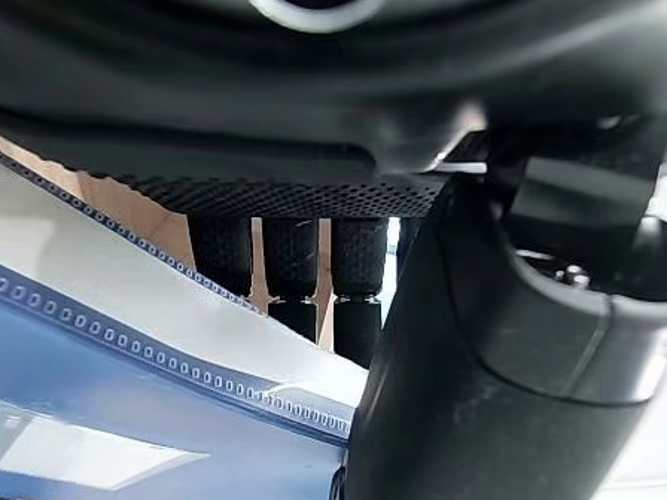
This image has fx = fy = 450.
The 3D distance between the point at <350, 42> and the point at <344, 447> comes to 0.090 m.
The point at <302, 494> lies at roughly 0.127 m from the camera.
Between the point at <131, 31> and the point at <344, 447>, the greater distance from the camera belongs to the point at <344, 447>.
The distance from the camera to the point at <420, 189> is 0.105 m.
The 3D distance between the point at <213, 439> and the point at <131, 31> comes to 0.088 m.
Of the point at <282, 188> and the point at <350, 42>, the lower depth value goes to the point at <350, 42>.
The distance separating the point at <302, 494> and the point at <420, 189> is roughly 0.093 m.
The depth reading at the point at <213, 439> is 0.105 m.
